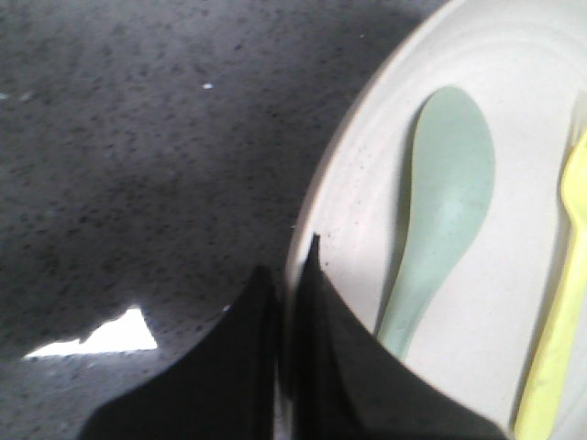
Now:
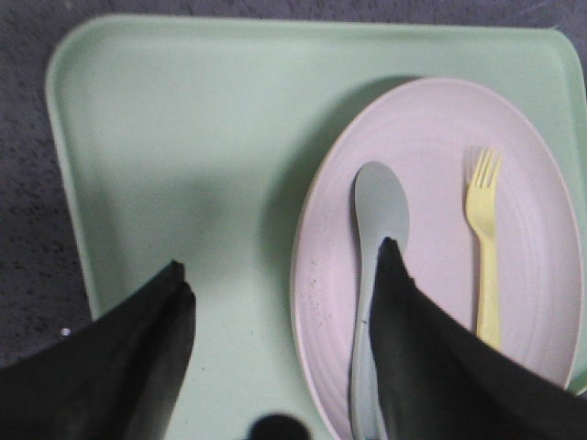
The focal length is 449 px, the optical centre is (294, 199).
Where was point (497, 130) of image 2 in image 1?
out of view
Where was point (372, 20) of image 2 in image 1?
out of view
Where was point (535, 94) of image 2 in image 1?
out of view
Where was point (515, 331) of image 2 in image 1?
out of view
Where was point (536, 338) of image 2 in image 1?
out of view
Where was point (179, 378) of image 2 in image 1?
on the gripper
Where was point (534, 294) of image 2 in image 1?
out of view
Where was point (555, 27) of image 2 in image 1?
out of view
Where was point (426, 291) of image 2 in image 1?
out of view
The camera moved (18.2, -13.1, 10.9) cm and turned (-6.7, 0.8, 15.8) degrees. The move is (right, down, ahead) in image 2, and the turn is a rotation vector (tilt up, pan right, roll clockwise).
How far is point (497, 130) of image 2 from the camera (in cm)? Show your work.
Same point in image 1: out of view, so can't triangulate
Estimated depth ≈ 28.6 cm
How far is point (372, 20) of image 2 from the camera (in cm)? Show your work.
Same point in image 1: out of view, so can't triangulate
Estimated depth ≈ 26.2 cm
